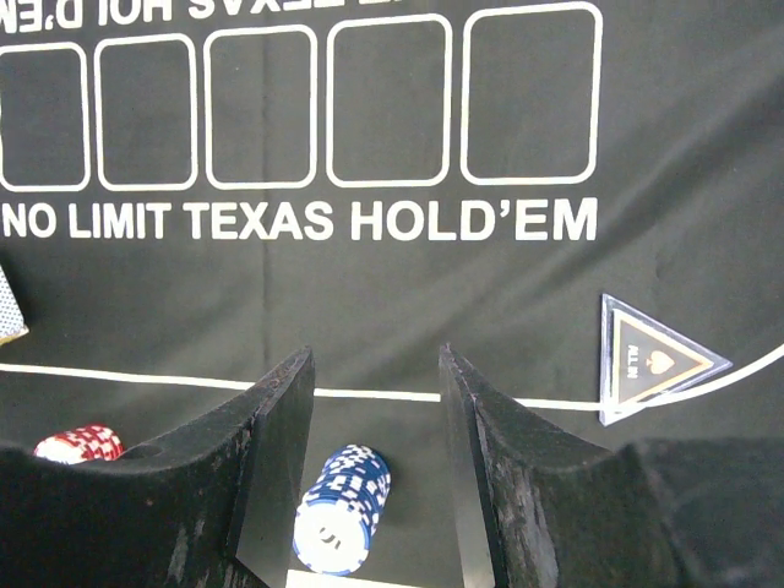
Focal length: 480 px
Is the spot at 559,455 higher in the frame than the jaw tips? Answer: no
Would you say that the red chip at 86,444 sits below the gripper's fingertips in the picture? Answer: yes
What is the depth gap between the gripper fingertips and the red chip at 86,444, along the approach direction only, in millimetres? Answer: 47
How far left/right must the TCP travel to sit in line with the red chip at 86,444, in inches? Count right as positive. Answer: -7.7
